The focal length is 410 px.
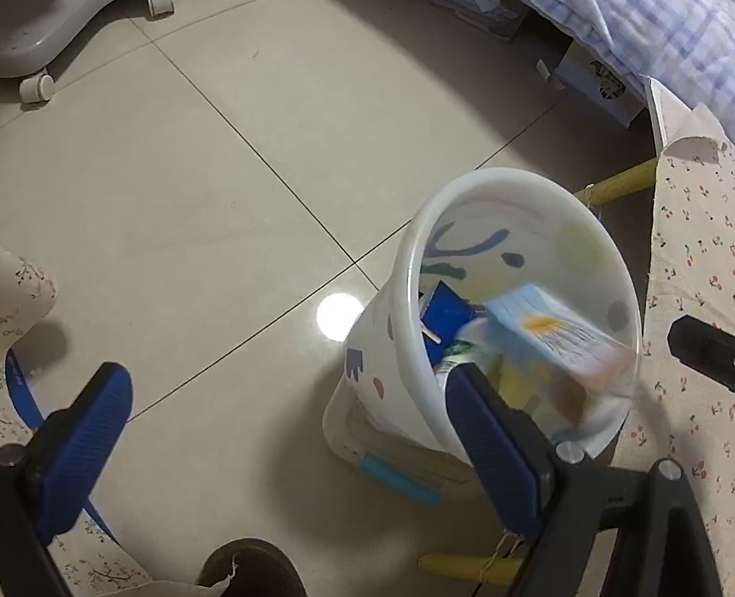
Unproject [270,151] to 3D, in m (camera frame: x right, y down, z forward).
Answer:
(-0.140, -0.217, 0.571)

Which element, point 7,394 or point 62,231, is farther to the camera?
point 62,231

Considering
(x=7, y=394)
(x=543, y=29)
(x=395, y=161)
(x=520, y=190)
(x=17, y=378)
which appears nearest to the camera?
(x=520, y=190)

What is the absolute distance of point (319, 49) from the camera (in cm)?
66.8

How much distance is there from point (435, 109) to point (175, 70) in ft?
1.55

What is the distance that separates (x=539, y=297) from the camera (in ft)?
0.93

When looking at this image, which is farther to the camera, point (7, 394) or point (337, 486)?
point (337, 486)

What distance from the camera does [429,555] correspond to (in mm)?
431

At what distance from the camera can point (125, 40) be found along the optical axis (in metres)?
0.59

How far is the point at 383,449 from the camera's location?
1.152ft

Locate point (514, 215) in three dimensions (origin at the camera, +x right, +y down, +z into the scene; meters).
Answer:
(0.109, -0.057, 0.285)

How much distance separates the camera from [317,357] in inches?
19.50

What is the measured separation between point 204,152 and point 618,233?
0.76 metres

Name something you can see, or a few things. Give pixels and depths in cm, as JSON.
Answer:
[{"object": "pale blue carton", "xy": [559, 338], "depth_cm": 24.1}, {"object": "white bin", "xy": [492, 210], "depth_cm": 28.0}, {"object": "tiled floor", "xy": [237, 157], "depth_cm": 55.6}]

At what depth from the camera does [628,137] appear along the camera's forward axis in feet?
2.68

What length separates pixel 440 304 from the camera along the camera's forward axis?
33.3 centimetres

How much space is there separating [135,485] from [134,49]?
0.75 meters

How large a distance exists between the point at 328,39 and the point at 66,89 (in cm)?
51.5
